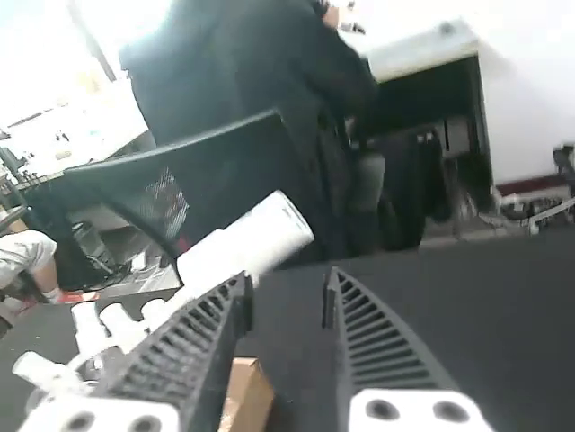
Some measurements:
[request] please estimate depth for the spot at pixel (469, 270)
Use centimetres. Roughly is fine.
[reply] Close to 39 cm.
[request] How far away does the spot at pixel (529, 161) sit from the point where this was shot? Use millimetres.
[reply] Approximately 1433 mm.
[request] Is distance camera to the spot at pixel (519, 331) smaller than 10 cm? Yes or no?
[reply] No
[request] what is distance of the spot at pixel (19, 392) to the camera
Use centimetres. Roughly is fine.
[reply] That's 52 cm.
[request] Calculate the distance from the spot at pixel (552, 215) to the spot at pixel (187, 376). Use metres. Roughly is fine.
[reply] They're about 1.41 m apart.
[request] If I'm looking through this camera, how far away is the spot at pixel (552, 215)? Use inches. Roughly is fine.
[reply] Close to 48 in.
